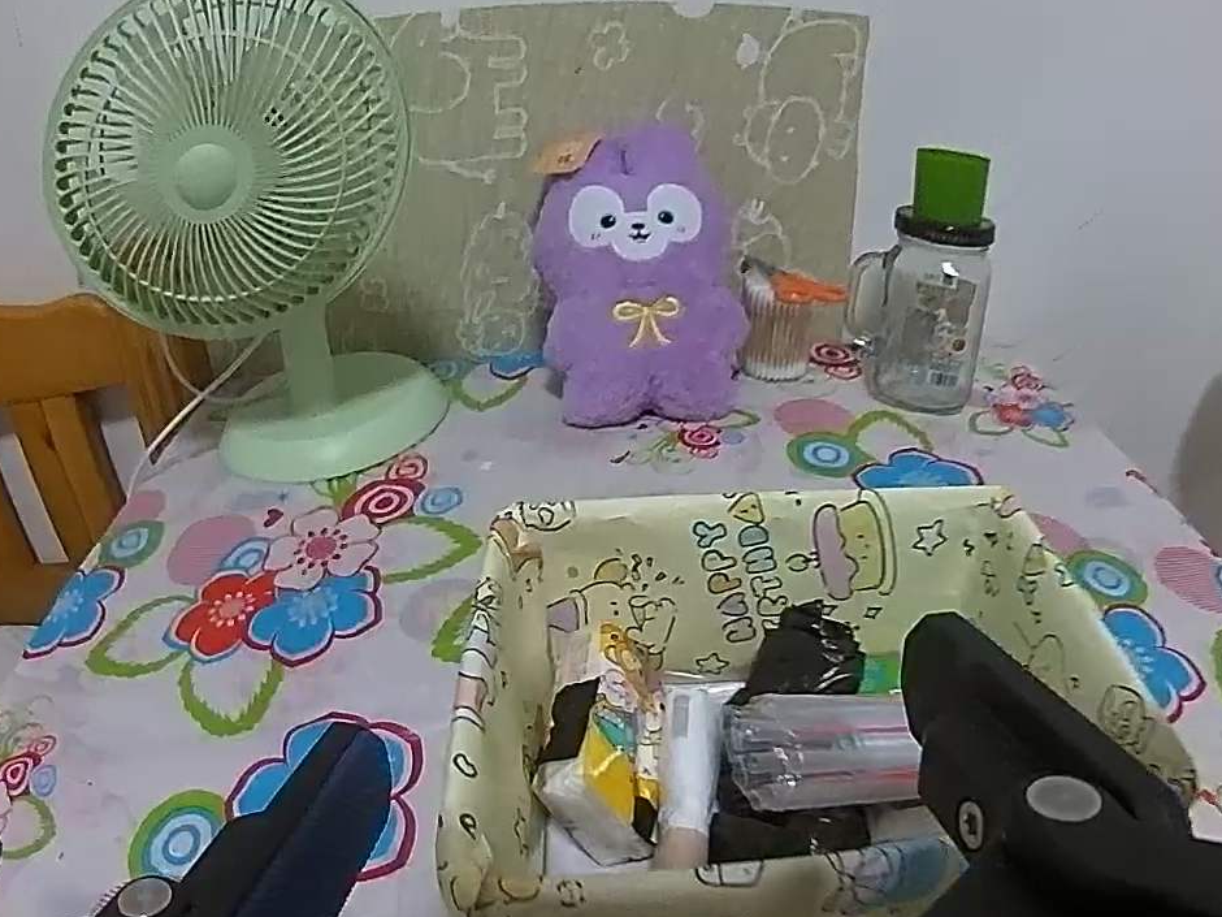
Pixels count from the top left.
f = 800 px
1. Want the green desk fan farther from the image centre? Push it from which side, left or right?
right
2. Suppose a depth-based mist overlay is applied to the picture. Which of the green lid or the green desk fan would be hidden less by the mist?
the green desk fan
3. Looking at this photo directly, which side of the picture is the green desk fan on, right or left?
left
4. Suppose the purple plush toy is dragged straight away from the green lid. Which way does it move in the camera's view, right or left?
left
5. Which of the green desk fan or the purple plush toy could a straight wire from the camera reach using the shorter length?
the green desk fan
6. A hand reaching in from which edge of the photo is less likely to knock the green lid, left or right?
left
